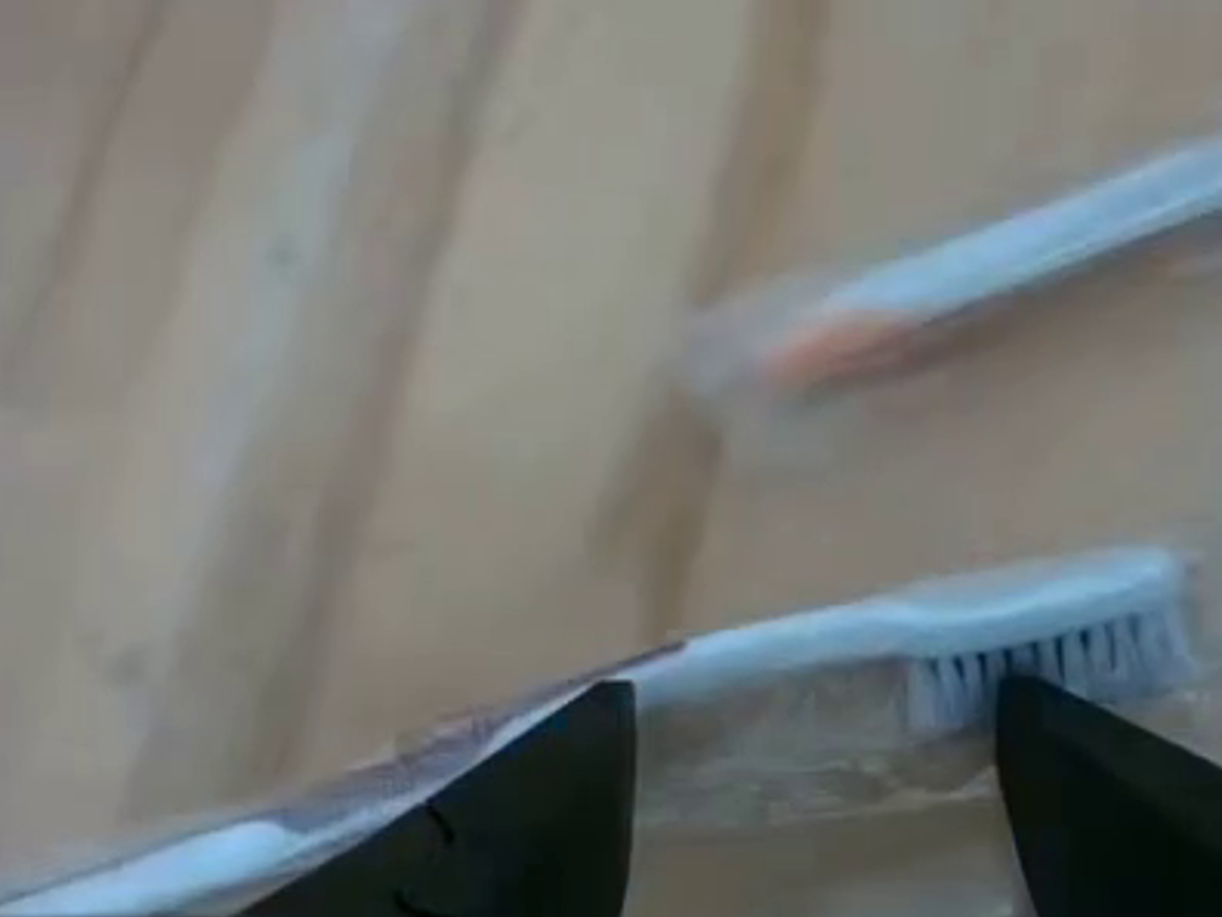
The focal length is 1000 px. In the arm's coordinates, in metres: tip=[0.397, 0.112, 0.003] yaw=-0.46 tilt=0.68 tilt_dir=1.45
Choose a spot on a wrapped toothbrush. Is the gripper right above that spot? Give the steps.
Wrapped toothbrush: pixel (967, 656)
Going straight down, the gripper lands at: (816, 718)
Error right in the image ~ 0.017 m
Error up in the image ~ 0.005 m
Image right, in the arm's axes = (cos(yaw), sin(yaw)) = (cos(-0.46), sin(-0.46)) = (0.896, -0.444)
Image up, in the arm's axes = (-sin(yaw), cos(yaw)) = (0.444, 0.896)
Move = error right * image right + error up * image up = 0.017 * (0.896, -0.444) + 0.005 * (0.444, 0.896) = (0.017, -0.003) m
Target = tip + move = (0.397, 0.112) + (0.017, -0.003) = (0.414, 0.109) m
Length of the move = sqrt(0.017**2 + (-0.003)**2) = 0.017 m
Lined up (within 0.02 m)? 0.017 < 0.02, so yes
